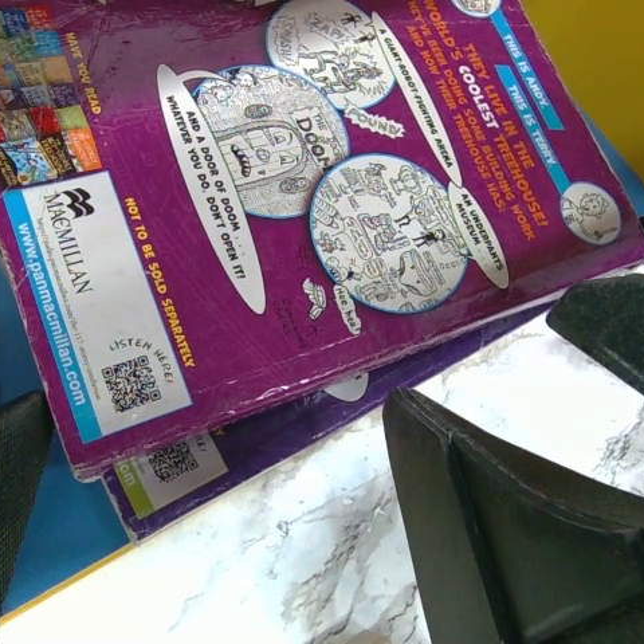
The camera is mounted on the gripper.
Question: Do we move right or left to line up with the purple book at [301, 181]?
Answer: right

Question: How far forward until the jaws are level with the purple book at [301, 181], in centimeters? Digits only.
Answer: 5.9

